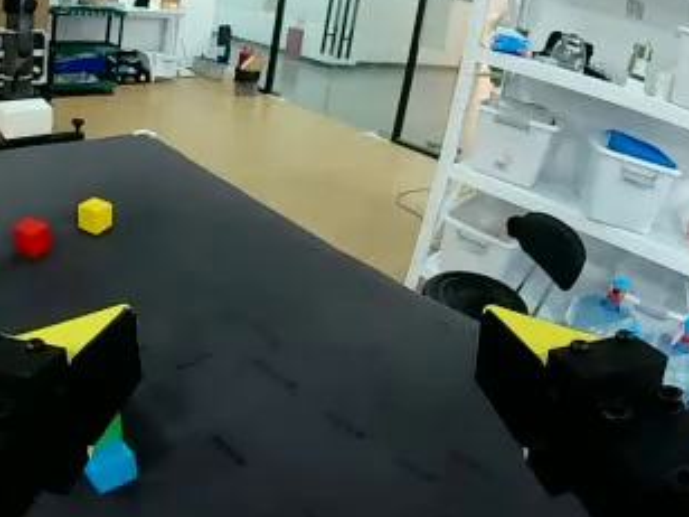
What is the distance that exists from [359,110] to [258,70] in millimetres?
1090

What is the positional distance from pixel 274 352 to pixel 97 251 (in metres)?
0.23

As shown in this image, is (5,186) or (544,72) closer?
(5,186)

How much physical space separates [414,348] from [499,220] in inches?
56.13

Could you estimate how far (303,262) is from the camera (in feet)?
1.80

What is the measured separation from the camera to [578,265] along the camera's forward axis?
110.6 centimetres

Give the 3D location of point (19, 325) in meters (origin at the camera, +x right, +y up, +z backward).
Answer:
(-0.281, -0.077, -0.345)

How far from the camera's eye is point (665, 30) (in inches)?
52.16

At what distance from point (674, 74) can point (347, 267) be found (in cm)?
120.9

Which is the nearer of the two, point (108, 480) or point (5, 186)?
point (108, 480)

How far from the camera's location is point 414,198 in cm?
281.2

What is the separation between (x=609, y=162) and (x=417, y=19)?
253.7 centimetres

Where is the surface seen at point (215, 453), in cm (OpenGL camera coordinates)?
(-8.6, -14.2, -30.7)

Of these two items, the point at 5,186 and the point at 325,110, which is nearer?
the point at 5,186

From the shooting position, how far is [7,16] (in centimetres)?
184.2

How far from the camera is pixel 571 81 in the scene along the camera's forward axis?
4.143 feet

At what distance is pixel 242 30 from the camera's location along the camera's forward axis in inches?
170.17

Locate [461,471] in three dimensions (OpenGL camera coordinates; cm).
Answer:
(8.8, -16.7, -32.9)

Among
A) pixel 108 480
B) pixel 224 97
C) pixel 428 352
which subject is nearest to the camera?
pixel 108 480

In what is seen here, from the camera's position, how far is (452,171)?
1599mm

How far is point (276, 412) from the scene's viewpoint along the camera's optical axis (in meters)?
0.35

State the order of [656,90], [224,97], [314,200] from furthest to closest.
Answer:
[224,97] > [314,200] > [656,90]

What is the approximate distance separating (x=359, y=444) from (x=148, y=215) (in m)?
0.39
